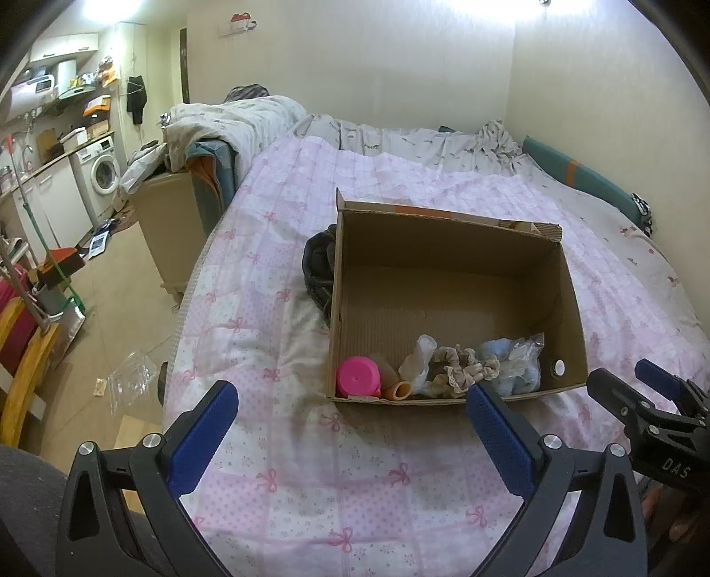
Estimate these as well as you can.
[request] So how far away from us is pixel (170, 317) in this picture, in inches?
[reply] 38.2
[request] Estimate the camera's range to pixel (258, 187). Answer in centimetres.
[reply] 52.4
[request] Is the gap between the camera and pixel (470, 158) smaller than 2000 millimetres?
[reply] Yes.
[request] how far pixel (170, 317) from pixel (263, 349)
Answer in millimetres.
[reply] 926
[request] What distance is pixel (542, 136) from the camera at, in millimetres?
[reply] 1091
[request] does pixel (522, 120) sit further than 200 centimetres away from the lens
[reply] No.
